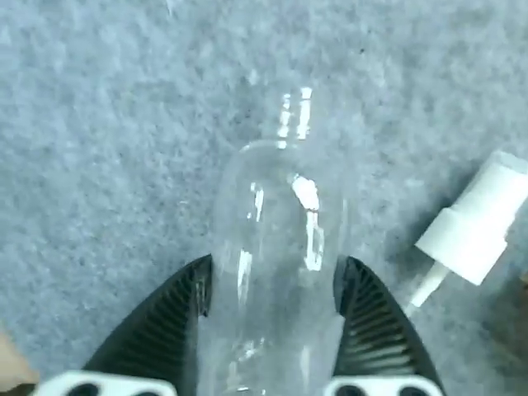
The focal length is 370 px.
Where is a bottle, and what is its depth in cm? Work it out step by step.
Position in the image: (281, 210)
Edges: (213, 237), (340, 249)
Size in pixels = sqrt((340 - 213)^2 + (249 - 237)^2) = 128 px
Actual size ≈ 4.4 cm
Depth = focal length * actual size / size in pixels = 370 * 4.4 / 128 = 12.7 cm
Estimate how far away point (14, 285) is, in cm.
13.7
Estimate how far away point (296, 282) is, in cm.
12.9
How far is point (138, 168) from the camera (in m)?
0.130
